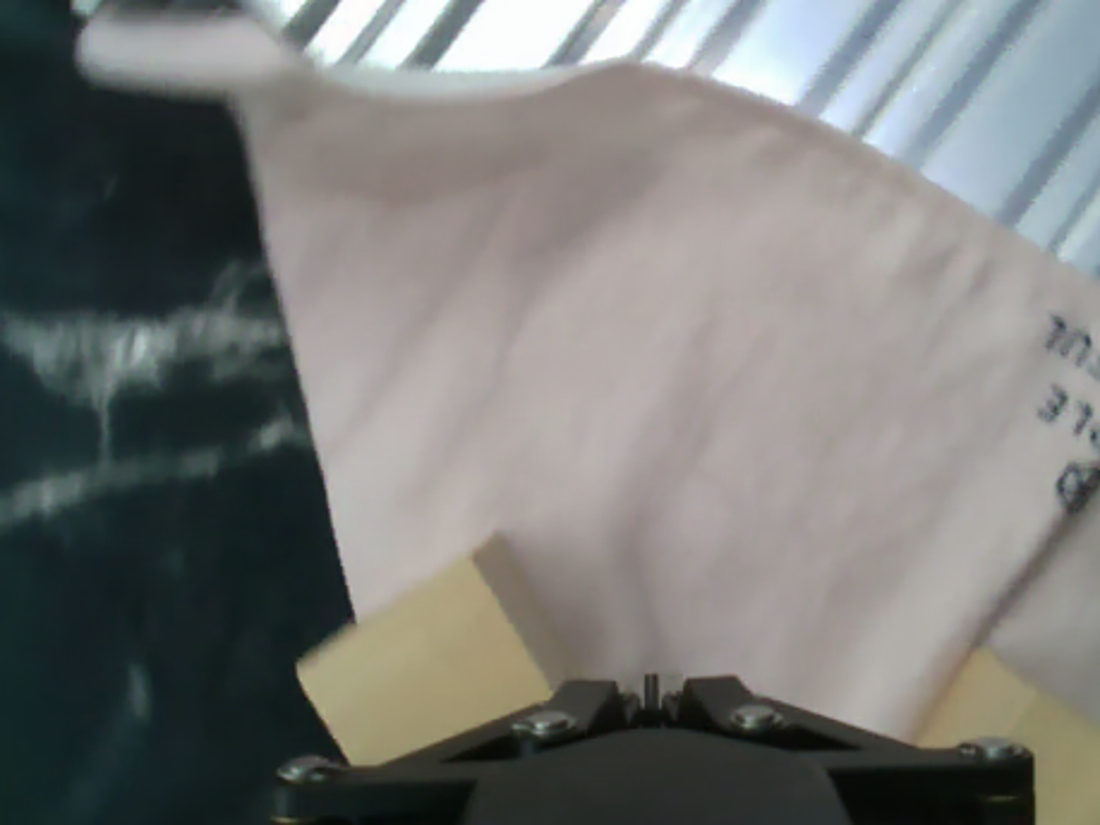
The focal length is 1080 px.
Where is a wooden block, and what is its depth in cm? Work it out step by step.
Pixel: (454, 658)
Opposite edges: (333, 732), (537, 607)
Size in pixels = sqrt((537 - 333)**2 + (732 - 607)**2) = 239 px
True size ~ 7.1 cm
Depth = focal length * true size / size in pixels = 1080 * 7.1 / 239 = 32.1 cm
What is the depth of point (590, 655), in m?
0.38
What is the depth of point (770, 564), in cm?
37.7
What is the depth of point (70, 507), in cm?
37.5
